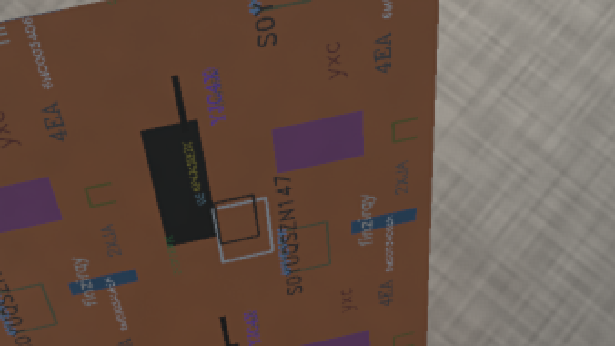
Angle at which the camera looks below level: 71 deg
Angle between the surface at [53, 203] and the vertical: 28 deg
